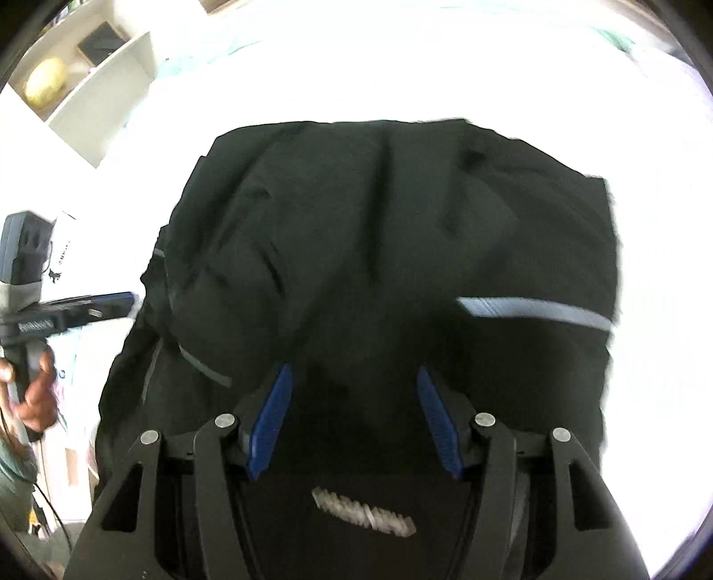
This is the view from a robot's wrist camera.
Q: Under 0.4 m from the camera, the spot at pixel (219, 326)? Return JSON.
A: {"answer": true}
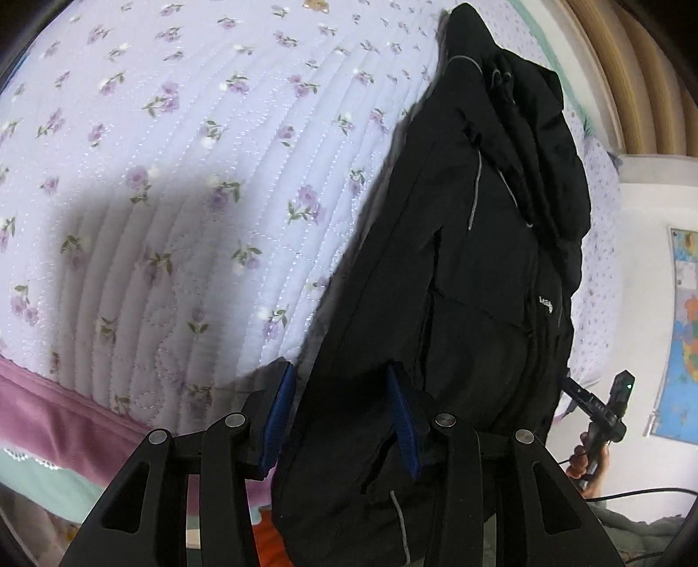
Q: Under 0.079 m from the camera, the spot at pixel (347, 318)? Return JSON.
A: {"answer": false}
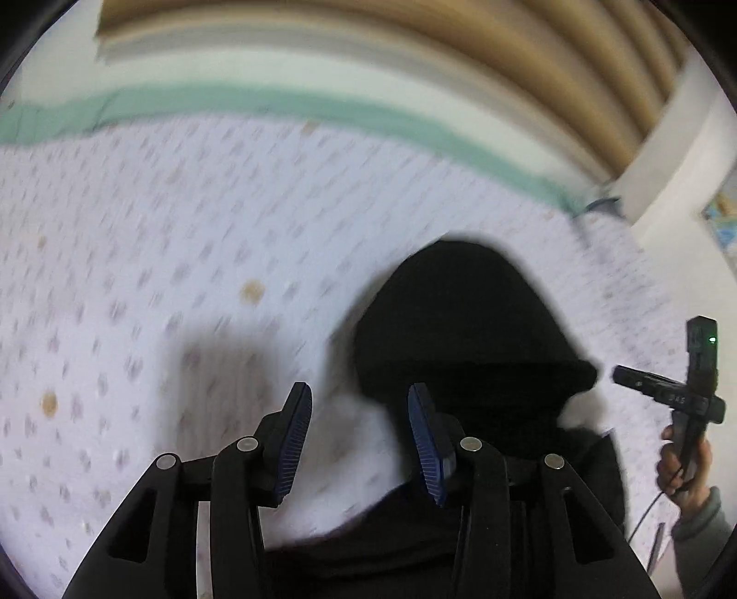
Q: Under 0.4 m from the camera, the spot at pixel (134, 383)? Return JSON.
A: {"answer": true}
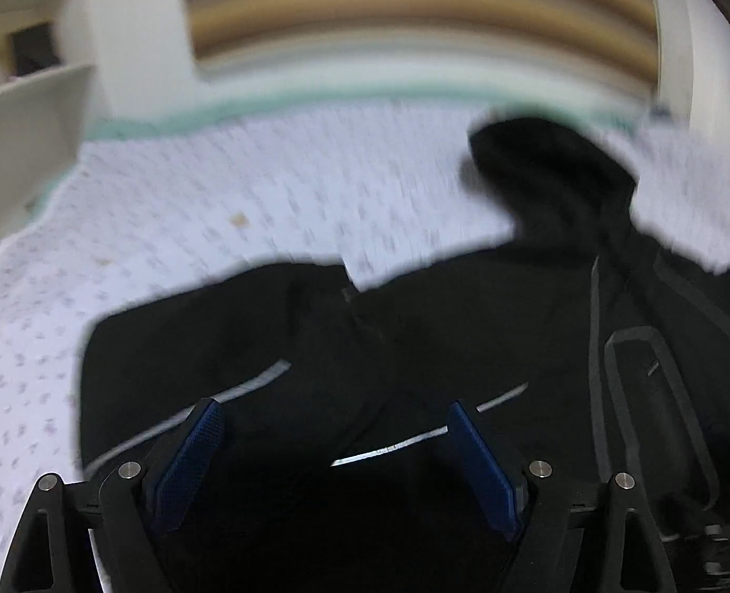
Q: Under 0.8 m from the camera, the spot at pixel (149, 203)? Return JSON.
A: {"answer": true}
